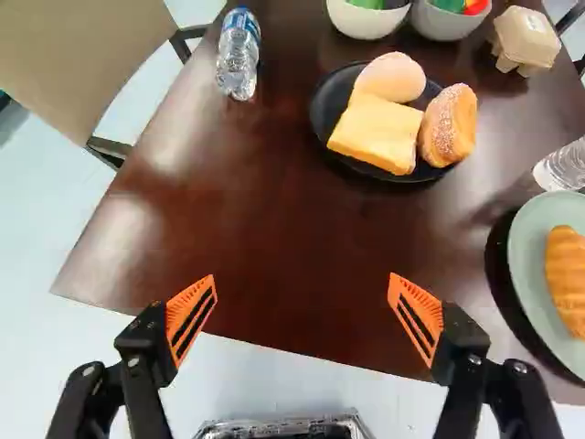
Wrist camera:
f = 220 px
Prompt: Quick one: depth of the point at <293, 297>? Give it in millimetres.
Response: 251 millimetres.

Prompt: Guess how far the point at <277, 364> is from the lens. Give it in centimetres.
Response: 86.1 centimetres.

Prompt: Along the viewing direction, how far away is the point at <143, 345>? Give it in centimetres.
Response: 10.3 centimetres.

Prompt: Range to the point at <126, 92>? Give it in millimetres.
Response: 1355 millimetres.

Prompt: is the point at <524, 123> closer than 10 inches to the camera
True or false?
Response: False.

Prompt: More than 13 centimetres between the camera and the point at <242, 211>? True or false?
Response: True.

